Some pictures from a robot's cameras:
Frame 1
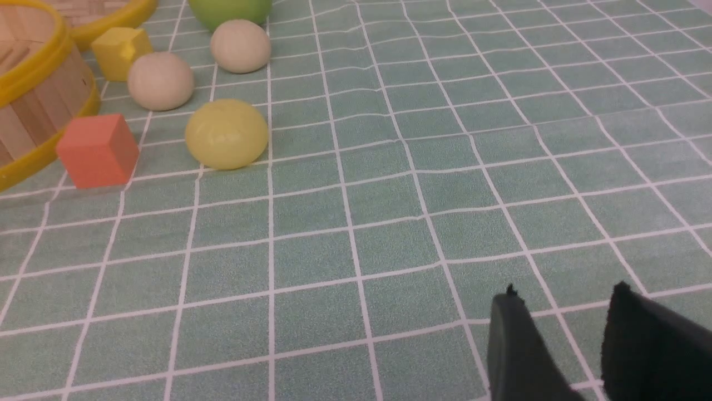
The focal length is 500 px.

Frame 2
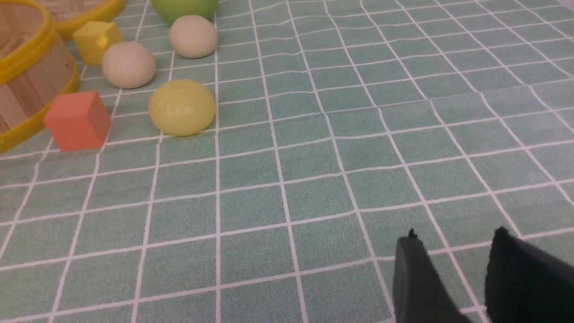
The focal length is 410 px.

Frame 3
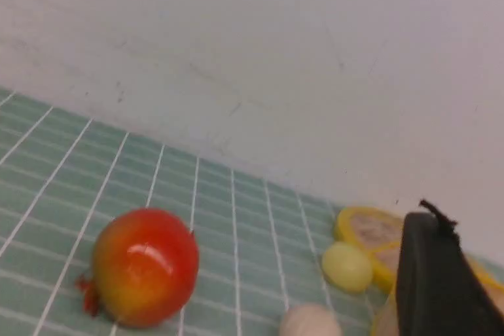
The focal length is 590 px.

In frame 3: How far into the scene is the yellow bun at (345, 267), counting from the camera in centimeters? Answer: The depth is 55.5 cm.
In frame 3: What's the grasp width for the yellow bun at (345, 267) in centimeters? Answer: Close to 5.3 cm.
